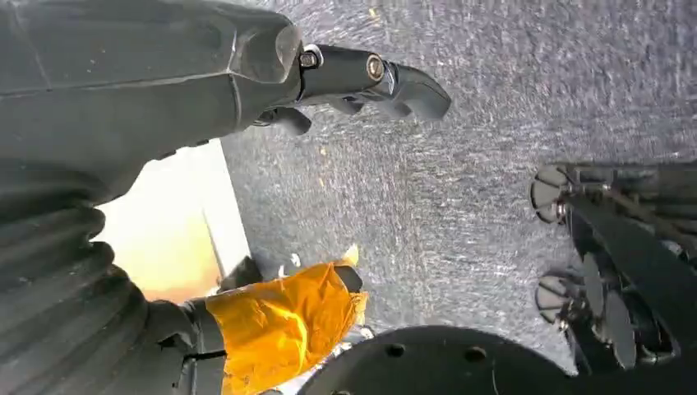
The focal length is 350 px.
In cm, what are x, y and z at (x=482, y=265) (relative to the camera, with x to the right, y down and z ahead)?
(22.1, 11.4, 60.3)

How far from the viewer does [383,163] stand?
2.246ft

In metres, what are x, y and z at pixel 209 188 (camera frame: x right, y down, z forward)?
(-0.450, -0.032, 1.091)

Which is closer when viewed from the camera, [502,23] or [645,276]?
[645,276]

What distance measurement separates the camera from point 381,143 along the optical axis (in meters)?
0.67

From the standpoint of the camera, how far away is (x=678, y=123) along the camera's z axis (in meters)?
0.39

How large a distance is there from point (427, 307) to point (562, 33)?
52.0 centimetres

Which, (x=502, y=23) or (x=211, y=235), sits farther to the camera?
(x=211, y=235)

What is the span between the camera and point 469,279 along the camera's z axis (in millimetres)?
628

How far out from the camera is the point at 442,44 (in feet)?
1.77

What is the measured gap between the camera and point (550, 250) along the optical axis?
521 mm

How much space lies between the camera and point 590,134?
44.6cm

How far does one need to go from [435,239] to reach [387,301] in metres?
0.22

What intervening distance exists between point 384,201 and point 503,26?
36.3 cm

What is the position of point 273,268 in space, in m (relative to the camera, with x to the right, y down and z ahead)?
(-0.247, 0.213, 1.077)

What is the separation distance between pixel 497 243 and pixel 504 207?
65 mm

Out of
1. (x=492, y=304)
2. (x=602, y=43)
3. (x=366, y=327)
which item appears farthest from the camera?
(x=366, y=327)

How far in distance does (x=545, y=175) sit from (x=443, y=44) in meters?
0.25

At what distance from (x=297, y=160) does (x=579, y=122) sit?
586 mm

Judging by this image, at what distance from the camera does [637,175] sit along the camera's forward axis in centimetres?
41.9

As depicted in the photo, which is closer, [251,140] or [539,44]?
[539,44]

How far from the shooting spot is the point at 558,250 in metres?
0.51

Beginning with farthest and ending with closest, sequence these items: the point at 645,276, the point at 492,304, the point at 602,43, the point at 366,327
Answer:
the point at 366,327, the point at 492,304, the point at 602,43, the point at 645,276
